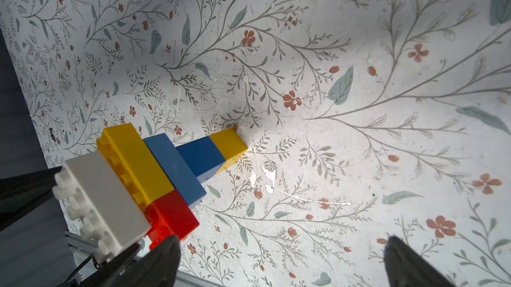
What forward advance puts the fingertips level with the blue brick @ (180,175)?
(A) 15.9 cm
(B) 34.4 cm
(C) 7.3 cm
(D) 74.7 cm
C
Measure how far the yellow lego brick @ (123,149) is from the gripper's fingertips.
(A) 13.5 cm
(B) 27.7 cm
A
You're trying to reach the blue brick @ (180,175). Move left or right?
(A) right
(B) left
B
